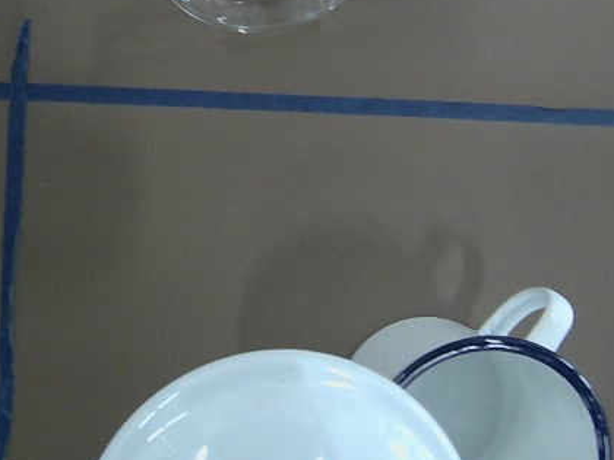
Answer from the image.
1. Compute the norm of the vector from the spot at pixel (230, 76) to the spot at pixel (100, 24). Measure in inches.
Approximately 3.1 in.
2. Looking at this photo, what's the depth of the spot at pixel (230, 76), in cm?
About 37.7 cm from the camera.
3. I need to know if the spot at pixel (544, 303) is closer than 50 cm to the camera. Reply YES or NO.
YES
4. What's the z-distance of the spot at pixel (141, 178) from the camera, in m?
Roughly 0.372 m from the viewpoint.
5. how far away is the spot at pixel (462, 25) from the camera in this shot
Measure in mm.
Close to 391 mm.
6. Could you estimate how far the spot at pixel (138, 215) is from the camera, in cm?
Looks like 37.3 cm.
